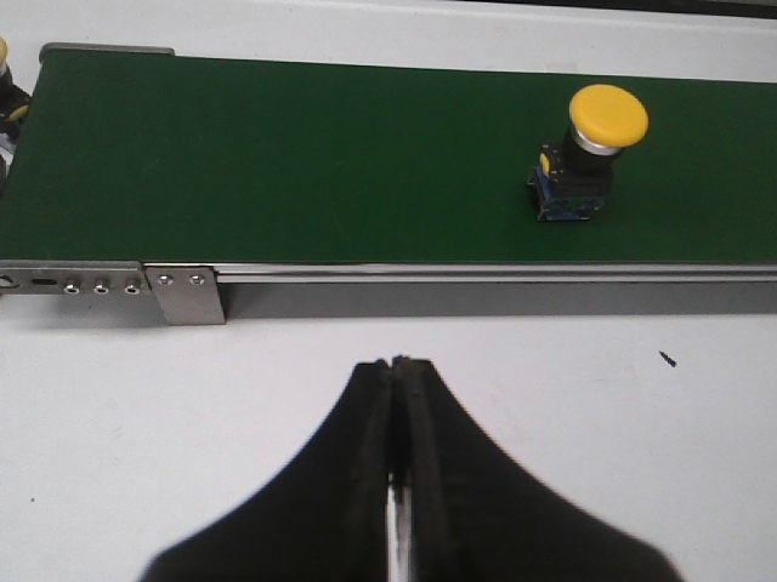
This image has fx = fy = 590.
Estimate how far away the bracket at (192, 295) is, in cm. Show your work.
Actual size ≈ 3.3 cm
Edge pixels: (156, 295), (219, 295)
Size in pixels = 219 − 156 = 63 px
Depth = focal length × actual size / size in pixels = 590 × 3.3 / 63 = 30.9 cm
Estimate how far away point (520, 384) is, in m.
0.366
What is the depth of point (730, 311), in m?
0.413
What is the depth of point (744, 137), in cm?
40.0
